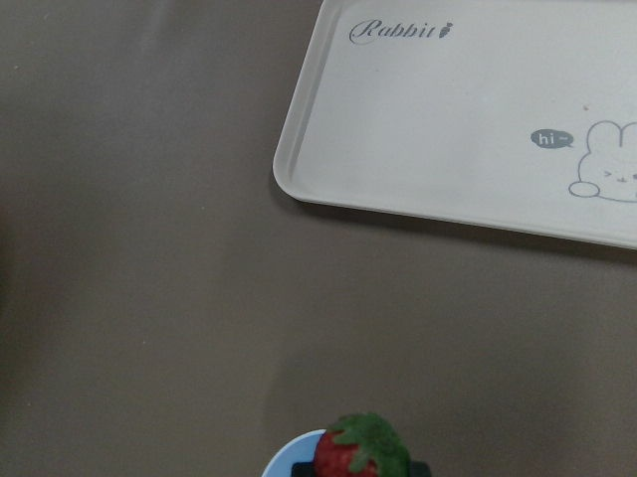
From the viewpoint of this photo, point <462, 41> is 38.1 centimeters away.
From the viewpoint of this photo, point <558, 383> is 28.2 centimeters away.
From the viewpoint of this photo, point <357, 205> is 34.3 centimeters away.
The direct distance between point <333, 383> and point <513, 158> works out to 20.6 centimeters.
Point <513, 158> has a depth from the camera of 33.6 centimeters.
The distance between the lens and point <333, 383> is 31.2 centimeters.
